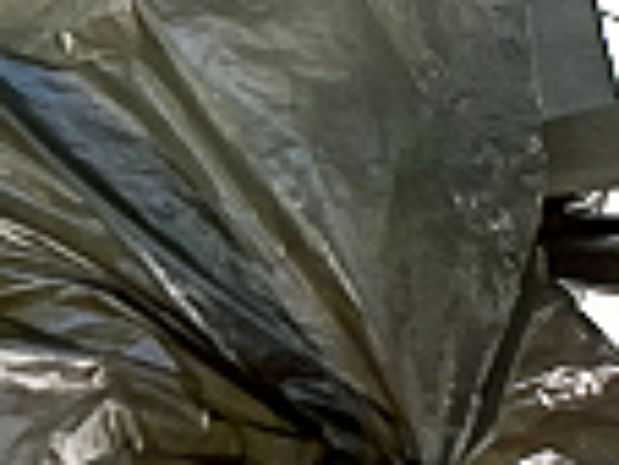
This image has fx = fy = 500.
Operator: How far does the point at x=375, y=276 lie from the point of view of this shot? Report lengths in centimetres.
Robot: Roughly 12.1 centimetres.
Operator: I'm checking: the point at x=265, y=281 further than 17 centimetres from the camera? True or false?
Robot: False.
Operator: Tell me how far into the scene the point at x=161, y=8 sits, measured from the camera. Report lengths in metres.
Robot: Roughly 0.126 metres.
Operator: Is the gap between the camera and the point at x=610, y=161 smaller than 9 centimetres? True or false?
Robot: False.
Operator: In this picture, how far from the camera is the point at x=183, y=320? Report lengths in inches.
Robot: Roughly 5.0 inches.
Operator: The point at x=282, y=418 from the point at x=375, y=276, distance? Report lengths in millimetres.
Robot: Roughly 45 millimetres.
